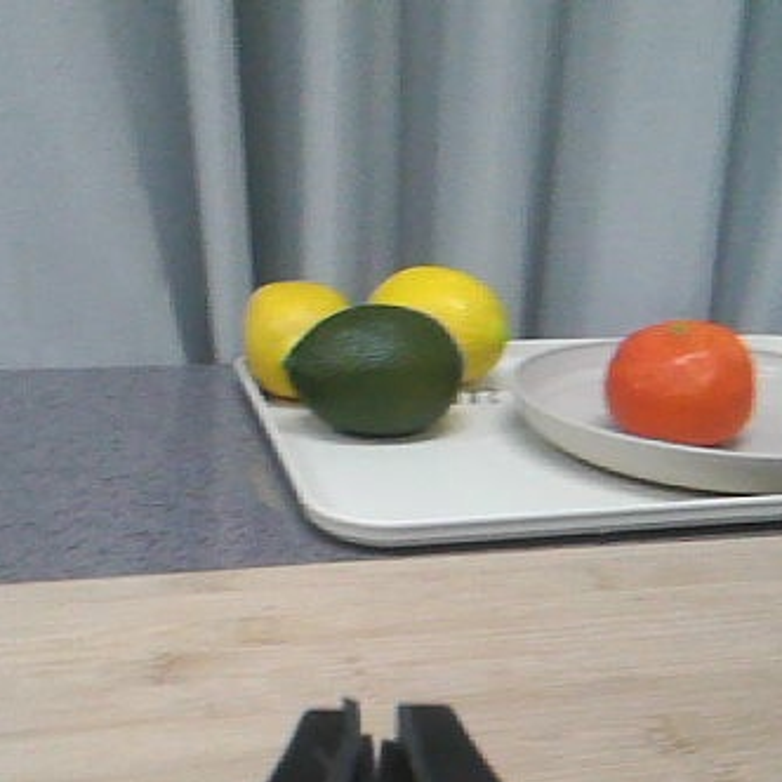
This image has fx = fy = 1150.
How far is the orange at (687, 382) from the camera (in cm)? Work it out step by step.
Real size ≈ 6.8 cm
Opposite edges: (606, 382), (754, 382)
Size in pixels = 754 − 606 = 148 px
Distance = focal length × real size / size in pixels = 1150 × 6.8 / 148 = 52.8 cm
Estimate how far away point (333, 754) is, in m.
0.110
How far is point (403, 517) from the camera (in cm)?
48.7
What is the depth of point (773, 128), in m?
0.758
